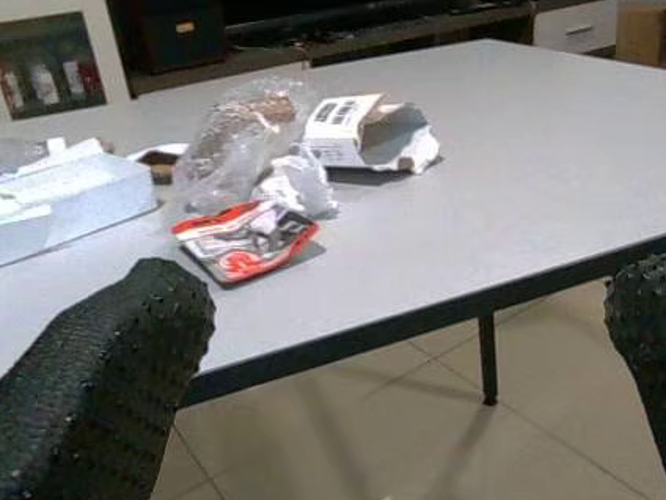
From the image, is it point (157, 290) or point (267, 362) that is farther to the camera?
point (267, 362)

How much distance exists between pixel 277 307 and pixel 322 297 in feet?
0.08

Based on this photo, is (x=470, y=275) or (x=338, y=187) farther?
(x=338, y=187)

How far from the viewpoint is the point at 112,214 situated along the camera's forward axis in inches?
17.50

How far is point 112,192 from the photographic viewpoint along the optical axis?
1.451 ft

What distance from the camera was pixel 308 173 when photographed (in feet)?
1.37

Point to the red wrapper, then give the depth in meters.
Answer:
(245, 241), 0.374 meters

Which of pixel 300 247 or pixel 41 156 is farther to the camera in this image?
pixel 41 156

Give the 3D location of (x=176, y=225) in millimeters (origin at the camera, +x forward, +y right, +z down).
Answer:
(394, -95, -15)

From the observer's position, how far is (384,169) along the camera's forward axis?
0.46 metres

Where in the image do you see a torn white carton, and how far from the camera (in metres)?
[365, 131], 0.459 metres

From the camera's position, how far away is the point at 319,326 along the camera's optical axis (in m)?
0.30

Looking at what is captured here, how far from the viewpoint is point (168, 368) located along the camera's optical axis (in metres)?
0.09

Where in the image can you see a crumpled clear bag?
[236, 137]

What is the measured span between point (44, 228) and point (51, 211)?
0.01 meters

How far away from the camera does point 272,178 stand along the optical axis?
429 mm

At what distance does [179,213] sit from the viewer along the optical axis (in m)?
0.45

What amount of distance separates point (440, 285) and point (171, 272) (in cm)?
24.5

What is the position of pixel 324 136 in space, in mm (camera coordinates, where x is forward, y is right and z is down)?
(459, -6, -82)

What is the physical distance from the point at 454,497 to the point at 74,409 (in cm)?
103.1
